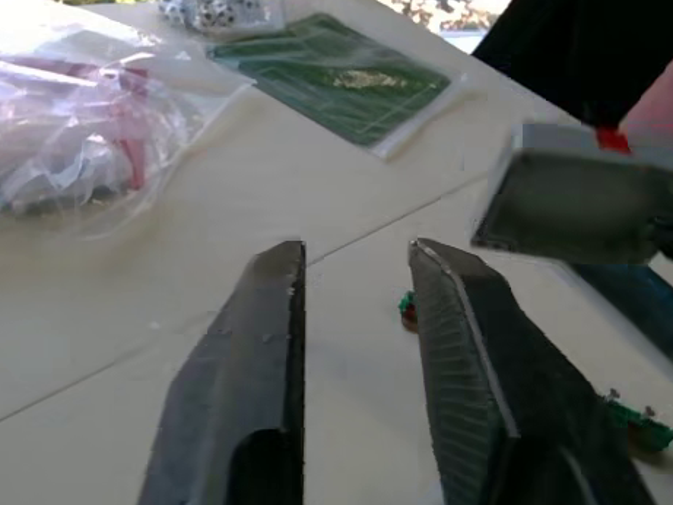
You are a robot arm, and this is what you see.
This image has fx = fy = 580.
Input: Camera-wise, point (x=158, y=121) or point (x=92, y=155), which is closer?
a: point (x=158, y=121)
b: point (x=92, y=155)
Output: b: point (x=92, y=155)
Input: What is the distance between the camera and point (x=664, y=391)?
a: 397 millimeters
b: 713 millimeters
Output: a: 397 millimeters
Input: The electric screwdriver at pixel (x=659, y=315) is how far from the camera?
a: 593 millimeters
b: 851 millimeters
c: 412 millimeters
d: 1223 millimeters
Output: c: 412 millimeters
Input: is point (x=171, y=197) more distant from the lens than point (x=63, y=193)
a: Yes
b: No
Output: a: Yes
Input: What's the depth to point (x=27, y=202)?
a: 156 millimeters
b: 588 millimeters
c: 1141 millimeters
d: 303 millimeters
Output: d: 303 millimeters
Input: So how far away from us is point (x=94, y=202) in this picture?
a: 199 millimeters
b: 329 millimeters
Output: b: 329 millimeters
